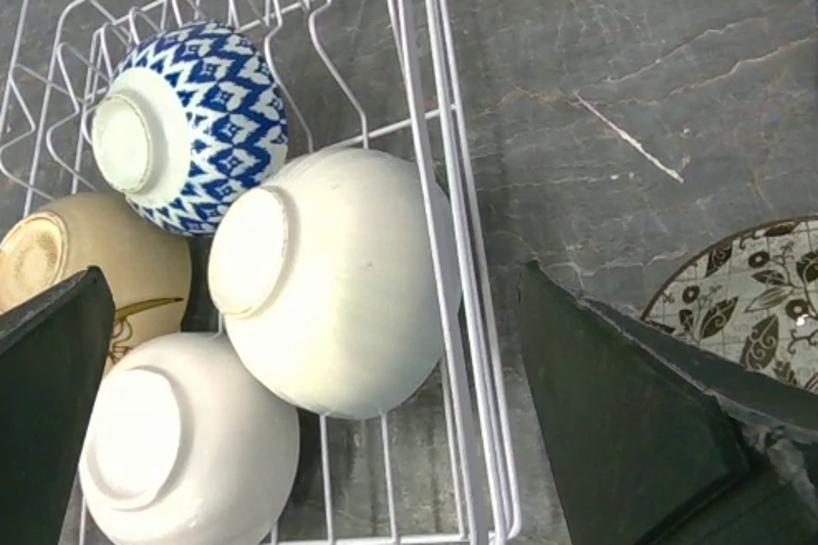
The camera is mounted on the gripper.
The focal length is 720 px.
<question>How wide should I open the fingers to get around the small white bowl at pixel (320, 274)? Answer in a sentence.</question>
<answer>The span of the small white bowl at pixel (320, 274) from edge to edge is 0.087m.</answer>
